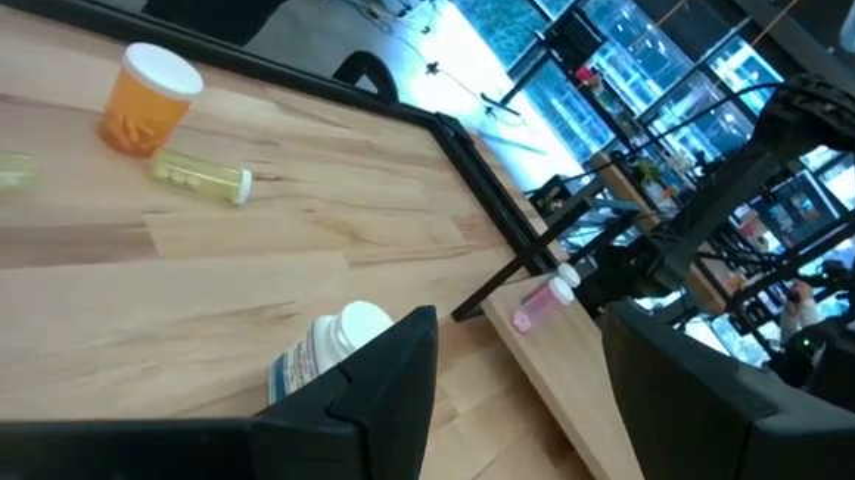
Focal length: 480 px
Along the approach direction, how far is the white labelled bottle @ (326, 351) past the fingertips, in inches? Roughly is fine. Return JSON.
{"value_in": 5}

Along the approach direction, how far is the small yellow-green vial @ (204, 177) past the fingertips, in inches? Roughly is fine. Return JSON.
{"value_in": 10}

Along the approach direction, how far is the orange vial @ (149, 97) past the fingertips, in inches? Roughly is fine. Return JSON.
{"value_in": 9}

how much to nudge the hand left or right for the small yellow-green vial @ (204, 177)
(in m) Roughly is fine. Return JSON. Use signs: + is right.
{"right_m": -0.21}

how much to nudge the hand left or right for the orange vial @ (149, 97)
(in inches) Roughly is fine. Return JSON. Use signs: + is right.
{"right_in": -9}

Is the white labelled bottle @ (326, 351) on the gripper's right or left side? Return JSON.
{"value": "left"}

